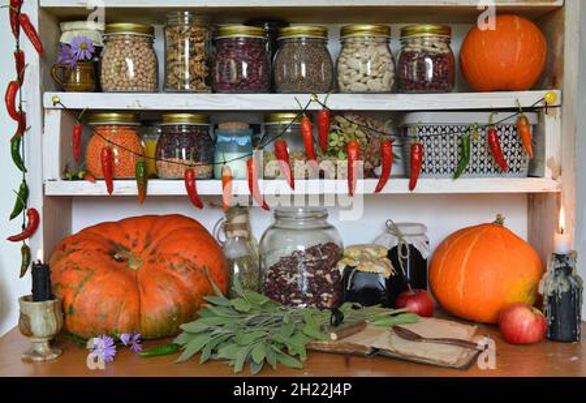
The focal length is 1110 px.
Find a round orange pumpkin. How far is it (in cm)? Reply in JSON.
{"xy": [136, 275], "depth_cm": 169.0}
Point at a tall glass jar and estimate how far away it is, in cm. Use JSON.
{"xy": [301, 258], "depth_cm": 177.4}
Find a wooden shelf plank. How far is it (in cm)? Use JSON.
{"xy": [306, 185], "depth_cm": 174.3}
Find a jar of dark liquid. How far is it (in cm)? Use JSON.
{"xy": [405, 257], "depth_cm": 184.1}
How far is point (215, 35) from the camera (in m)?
1.765
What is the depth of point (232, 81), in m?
1.738
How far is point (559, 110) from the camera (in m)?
1.755
